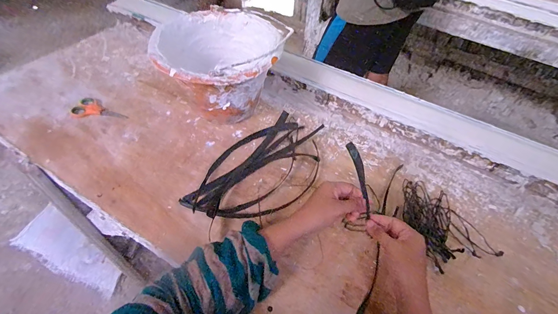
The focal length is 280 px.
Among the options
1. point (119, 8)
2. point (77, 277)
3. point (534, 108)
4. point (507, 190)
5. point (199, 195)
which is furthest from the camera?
point (534, 108)

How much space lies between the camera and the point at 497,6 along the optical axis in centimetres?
114.4

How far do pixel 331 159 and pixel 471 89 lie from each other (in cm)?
206.1

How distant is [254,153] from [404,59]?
2.13 metres

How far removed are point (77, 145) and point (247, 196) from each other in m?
0.36

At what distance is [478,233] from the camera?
50.9 centimetres

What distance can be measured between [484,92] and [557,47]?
3.658 ft

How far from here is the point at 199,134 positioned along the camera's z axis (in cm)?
61.7

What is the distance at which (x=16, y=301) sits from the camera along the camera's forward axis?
109.0 cm

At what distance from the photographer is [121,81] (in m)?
0.71

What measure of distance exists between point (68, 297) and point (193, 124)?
1.05 metres

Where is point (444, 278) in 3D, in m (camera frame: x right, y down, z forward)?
(0.268, 0.196, 0.455)

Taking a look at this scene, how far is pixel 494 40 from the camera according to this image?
1.15 m

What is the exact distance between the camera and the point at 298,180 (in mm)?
557

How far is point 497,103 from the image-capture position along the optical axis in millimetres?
2064

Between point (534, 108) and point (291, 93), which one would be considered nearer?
point (291, 93)

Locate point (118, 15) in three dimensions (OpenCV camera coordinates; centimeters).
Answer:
(-51.3, -45.1, 90.2)

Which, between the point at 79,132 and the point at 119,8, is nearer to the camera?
the point at 79,132

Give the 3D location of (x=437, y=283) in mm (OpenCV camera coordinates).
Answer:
(253, 203, 452)

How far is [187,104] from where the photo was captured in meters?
0.68

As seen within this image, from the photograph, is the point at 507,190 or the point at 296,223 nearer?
the point at 296,223

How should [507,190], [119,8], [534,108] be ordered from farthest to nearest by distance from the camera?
[534,108] > [119,8] > [507,190]

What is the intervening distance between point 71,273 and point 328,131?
121.2 centimetres
